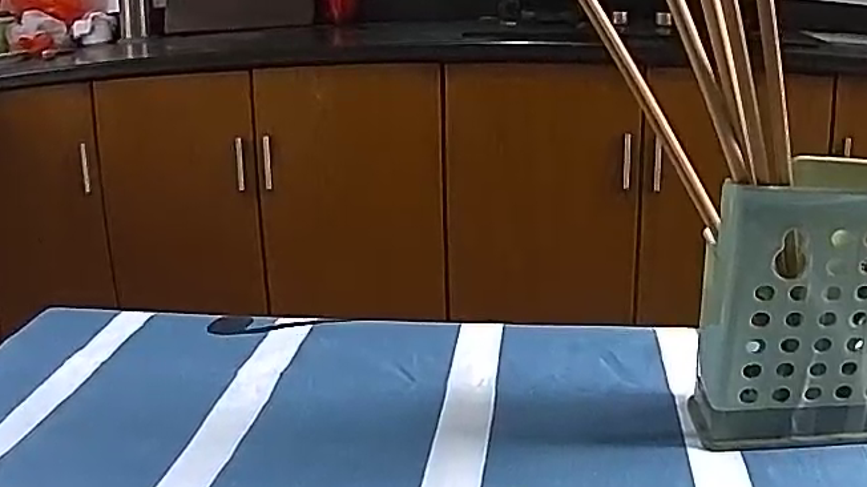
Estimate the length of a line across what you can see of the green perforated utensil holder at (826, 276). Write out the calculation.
True span ≈ 15.6 cm
Edges: (788, 445), (855, 160)
Span in the image = √((855 - 788)² + (445 - 160)²) = 293 px
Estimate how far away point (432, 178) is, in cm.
152.5
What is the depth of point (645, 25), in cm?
156.6
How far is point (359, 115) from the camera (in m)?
1.479
